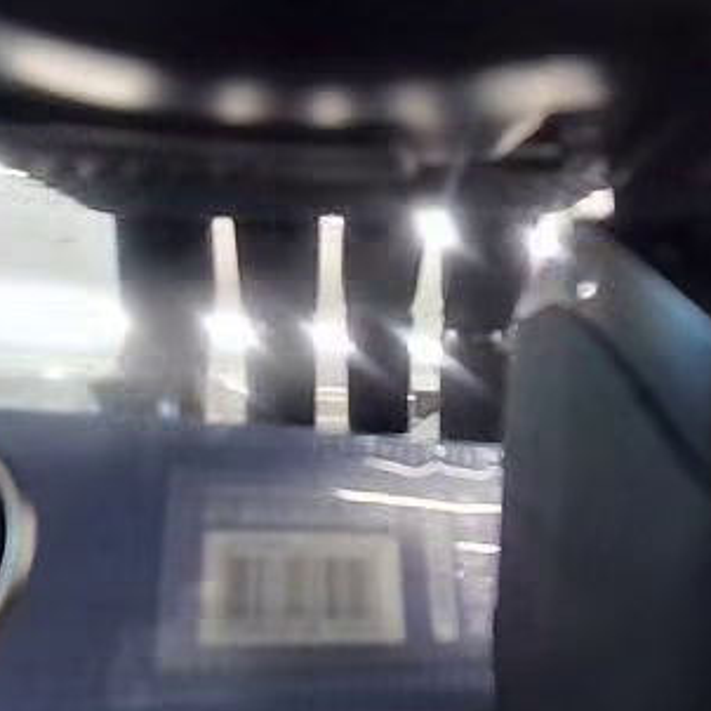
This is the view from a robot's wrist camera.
Determine the length of the white label at (278, 587). -> 2.0 cm
Find the true width of the white label at (278, 587). -> 1.0 cm
How far back from the lens is the white label at (278, 587)? -> 6.7 cm
